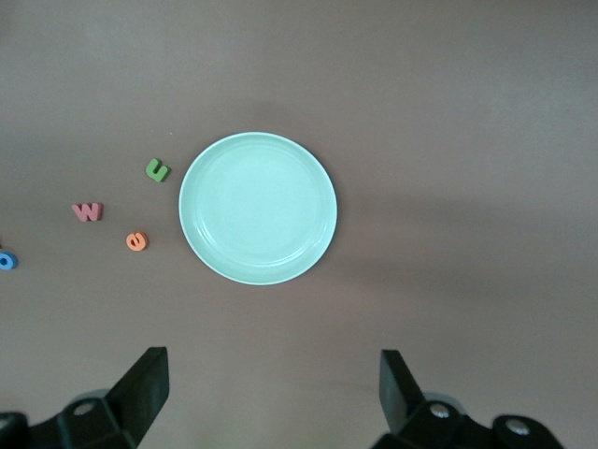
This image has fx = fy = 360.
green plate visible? yes
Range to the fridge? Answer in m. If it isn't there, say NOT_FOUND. NOT_FOUND
